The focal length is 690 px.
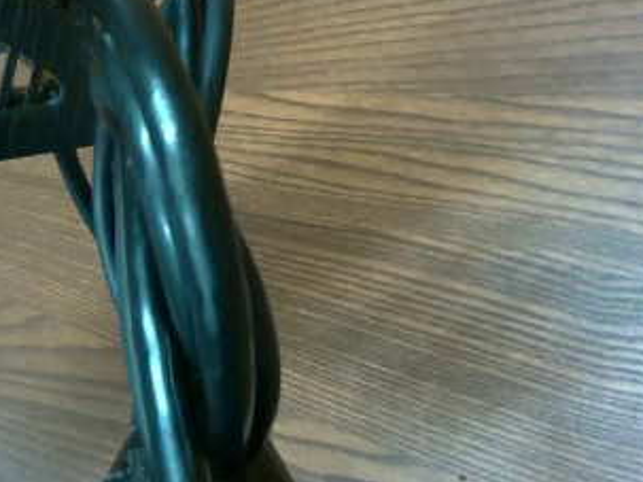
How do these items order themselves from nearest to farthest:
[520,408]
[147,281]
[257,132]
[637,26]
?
[147,281], [520,408], [637,26], [257,132]

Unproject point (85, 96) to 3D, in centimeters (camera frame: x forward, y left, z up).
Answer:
(12.1, 4.3, 2.7)

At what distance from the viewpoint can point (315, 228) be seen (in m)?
0.349

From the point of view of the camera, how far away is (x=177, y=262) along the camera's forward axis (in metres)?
0.064

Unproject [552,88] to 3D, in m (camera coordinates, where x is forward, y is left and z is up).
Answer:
(0.312, -0.099, 0.067)

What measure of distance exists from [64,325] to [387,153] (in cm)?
22.8

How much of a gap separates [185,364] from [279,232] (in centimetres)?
29.2

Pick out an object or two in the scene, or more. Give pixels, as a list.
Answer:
- cables (185, 247)

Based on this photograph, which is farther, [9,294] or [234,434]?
[9,294]

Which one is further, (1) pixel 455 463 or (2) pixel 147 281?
(1) pixel 455 463

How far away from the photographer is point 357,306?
32.6cm

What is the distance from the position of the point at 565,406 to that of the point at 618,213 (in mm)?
77

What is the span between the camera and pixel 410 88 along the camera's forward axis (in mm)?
348

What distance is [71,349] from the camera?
0.408 meters

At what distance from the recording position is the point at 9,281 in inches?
18.04

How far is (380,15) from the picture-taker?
0.370 m

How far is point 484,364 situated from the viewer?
292 mm

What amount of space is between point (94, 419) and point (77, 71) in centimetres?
30.8
